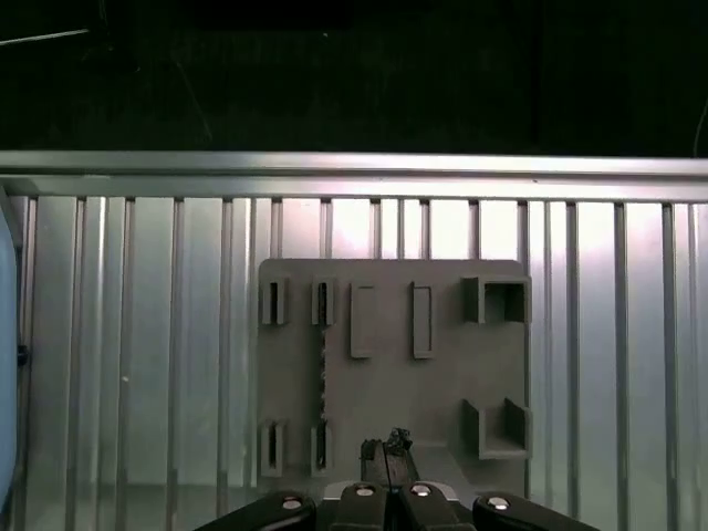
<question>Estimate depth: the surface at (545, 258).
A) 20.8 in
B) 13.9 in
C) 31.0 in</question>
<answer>B</answer>
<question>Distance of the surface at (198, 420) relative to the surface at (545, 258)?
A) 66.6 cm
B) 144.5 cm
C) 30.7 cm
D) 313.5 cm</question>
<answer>C</answer>
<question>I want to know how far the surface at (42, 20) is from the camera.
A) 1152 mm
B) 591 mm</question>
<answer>A</answer>
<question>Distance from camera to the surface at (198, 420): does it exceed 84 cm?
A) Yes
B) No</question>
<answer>B</answer>
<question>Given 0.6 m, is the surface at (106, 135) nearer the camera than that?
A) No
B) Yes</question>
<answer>A</answer>
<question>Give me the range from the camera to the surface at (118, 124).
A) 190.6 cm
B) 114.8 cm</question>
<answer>B</answer>
